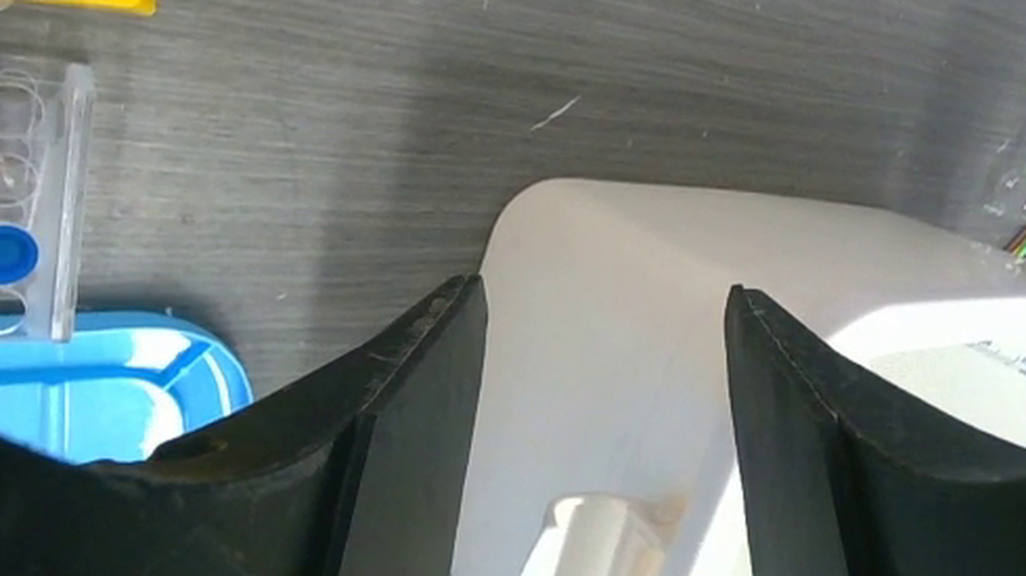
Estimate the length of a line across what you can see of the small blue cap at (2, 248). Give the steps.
Actual size ≈ 1.3 cm
Endpoints: (2, 225), (2, 283)
Size in the image = 283 − 225 = 58 px
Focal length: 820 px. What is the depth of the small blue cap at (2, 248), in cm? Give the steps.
Depth = focal length × actual size / size in the image = 820 × 1.3 / 58 = 18.4 cm
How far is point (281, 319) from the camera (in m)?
0.304
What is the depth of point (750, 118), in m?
0.402
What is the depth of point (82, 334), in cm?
25.7
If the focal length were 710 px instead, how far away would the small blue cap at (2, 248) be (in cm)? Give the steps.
Depth = focal length × actual size / size in the image = 710 × 1.3 / 58 = 15.9 cm
